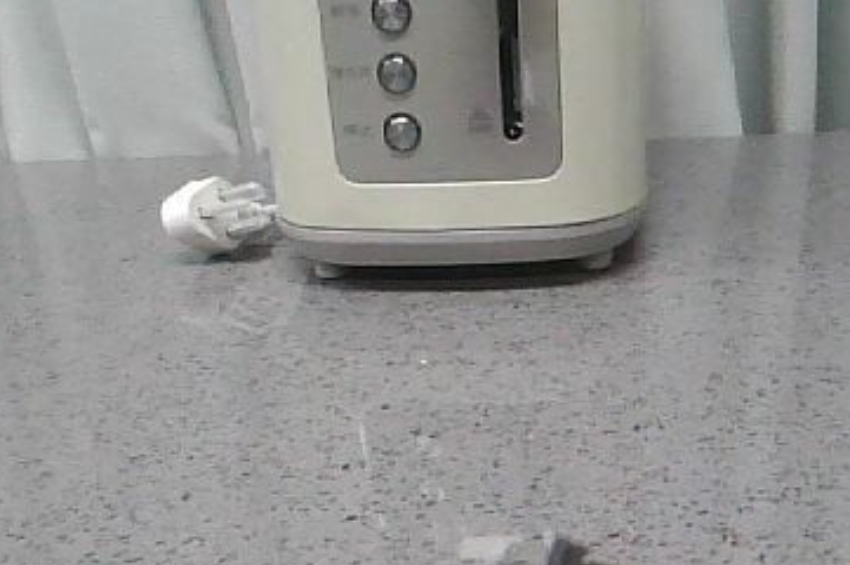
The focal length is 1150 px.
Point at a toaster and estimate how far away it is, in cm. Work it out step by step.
Pixel: (450, 10)
Endpoints: (262, 70), (641, 70)
Apparent span = 641 − 262 = 379 px
Actual span ≈ 13.8 cm
Depth = focal length × actual span ÷ apparent span = 1150 × 13.8 ÷ 379 = 41.9 cm
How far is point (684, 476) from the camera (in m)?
0.309
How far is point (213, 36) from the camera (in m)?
0.654
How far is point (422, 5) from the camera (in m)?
0.397
